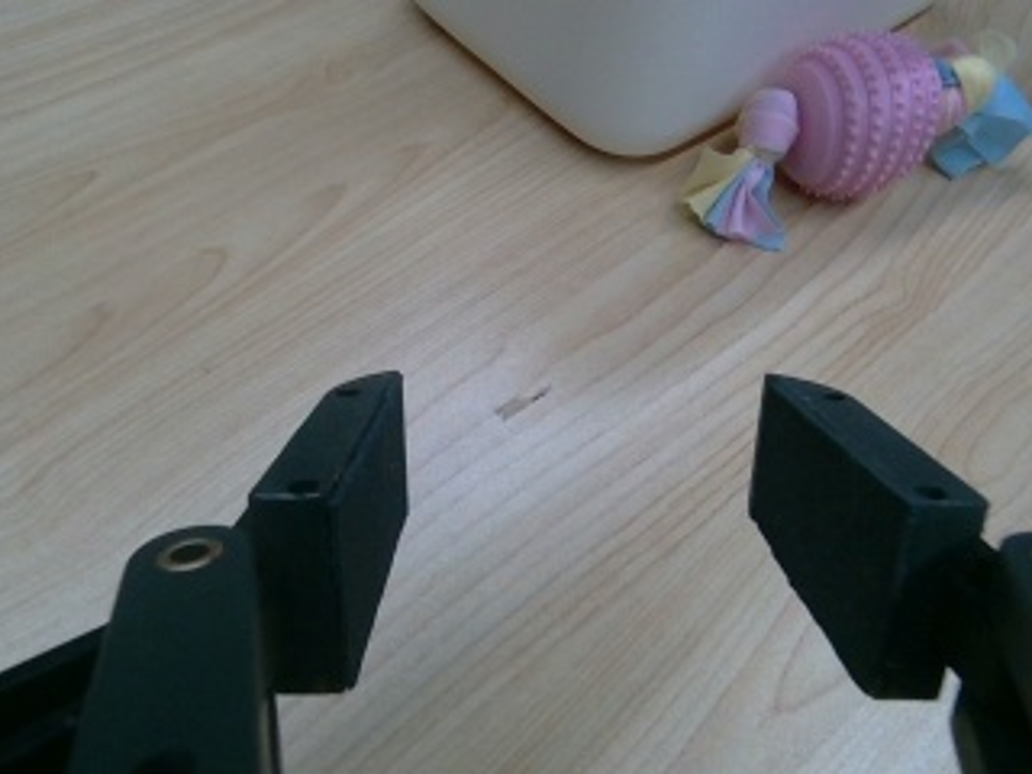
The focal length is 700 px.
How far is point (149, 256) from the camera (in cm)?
24.0
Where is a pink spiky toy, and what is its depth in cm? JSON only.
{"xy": [872, 104], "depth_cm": 23.1}
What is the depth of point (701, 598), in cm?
19.2
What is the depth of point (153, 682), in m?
0.054
